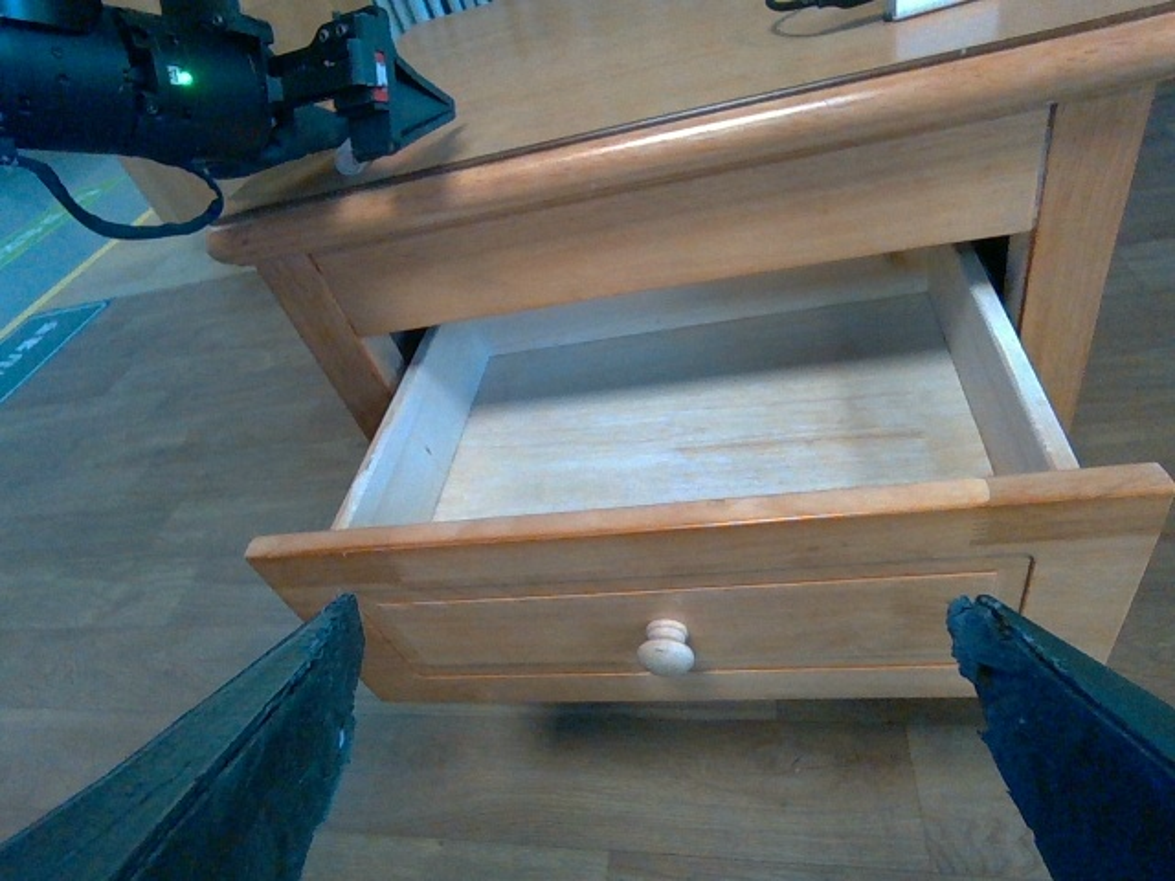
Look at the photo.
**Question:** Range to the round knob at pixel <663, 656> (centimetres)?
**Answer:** Looks like 31.7 cm.

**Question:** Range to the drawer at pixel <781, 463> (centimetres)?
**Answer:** Looks like 43.1 cm.

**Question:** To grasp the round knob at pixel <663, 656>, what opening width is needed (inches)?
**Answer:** 0.8 in, roughly.

